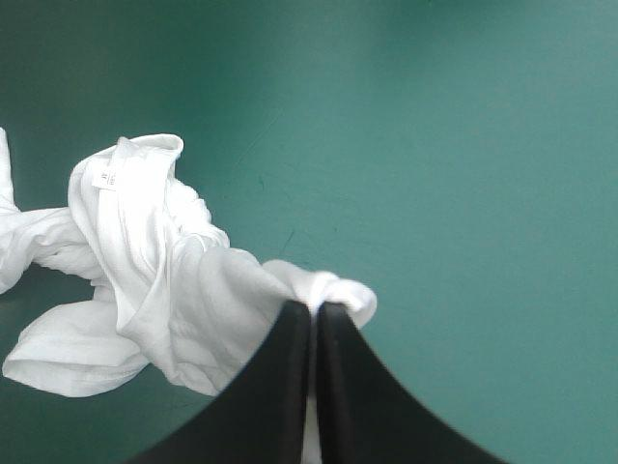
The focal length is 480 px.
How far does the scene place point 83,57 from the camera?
433 mm

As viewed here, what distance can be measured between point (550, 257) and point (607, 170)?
0.313 ft

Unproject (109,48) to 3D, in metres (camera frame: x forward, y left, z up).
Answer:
(0.436, 0.180, 0.146)

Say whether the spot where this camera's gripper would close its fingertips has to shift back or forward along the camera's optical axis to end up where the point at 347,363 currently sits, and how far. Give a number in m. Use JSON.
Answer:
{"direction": "back", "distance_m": 0.035}

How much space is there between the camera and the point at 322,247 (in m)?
0.389

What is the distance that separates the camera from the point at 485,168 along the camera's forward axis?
1.347 ft

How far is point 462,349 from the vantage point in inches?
14.52

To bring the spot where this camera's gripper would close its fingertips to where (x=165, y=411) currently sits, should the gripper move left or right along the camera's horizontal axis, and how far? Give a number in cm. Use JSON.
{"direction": "left", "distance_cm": 10.5}

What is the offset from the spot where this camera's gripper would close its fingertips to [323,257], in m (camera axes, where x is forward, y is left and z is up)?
(0.265, -0.012, -0.007)

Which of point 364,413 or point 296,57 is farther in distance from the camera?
point 296,57

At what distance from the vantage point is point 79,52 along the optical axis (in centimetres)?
43.4

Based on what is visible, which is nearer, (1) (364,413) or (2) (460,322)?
(1) (364,413)

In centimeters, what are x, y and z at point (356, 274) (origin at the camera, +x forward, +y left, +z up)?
(38.4, -4.0, -5.2)

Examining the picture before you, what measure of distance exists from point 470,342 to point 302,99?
0.246 m

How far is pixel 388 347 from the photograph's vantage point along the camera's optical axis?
1.209ft

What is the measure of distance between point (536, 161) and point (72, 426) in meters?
0.420

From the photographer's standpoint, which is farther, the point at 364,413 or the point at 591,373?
the point at 591,373

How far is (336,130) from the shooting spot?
418mm

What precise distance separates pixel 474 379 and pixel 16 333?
0.347 m

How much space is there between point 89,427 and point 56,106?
26.4cm

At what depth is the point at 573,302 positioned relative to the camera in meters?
0.379

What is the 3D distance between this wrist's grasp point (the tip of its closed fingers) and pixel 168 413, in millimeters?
276

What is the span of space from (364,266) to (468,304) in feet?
0.283

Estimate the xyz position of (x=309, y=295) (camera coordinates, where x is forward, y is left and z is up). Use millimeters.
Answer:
(118, 0, -21)

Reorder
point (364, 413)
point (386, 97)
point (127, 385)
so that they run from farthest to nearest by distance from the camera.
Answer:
point (386, 97), point (127, 385), point (364, 413)

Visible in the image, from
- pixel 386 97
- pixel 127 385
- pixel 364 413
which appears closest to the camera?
pixel 364 413

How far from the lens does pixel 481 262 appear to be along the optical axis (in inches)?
15.27
